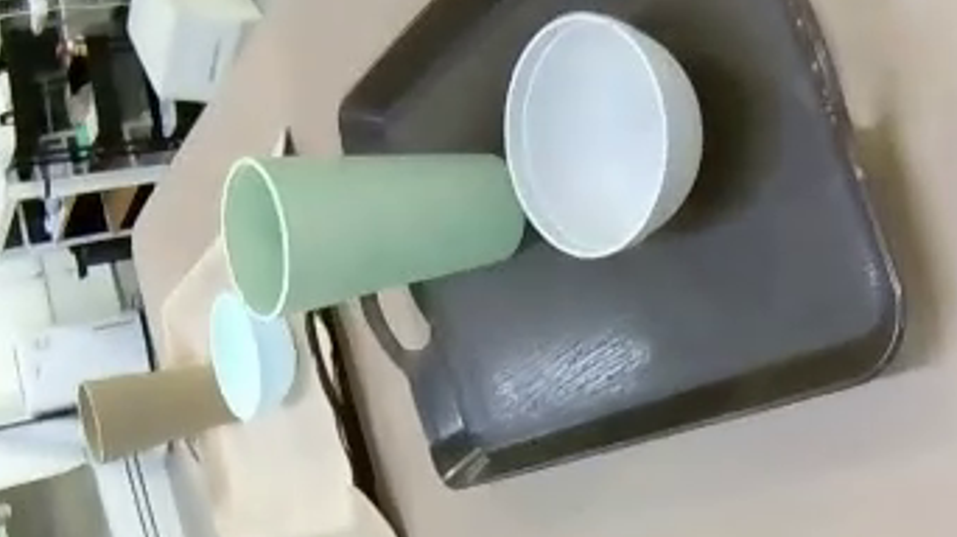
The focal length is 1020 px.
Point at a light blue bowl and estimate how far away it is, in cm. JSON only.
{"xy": [253, 353], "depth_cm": 84.6}
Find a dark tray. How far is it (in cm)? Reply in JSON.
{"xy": [756, 303], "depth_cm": 46.9}
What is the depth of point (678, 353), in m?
0.519
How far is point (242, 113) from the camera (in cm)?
90.1
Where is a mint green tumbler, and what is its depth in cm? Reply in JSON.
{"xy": [323, 233], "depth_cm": 49.6}
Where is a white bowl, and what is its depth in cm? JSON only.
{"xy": [603, 107], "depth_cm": 50.3}
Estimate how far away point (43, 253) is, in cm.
435.4
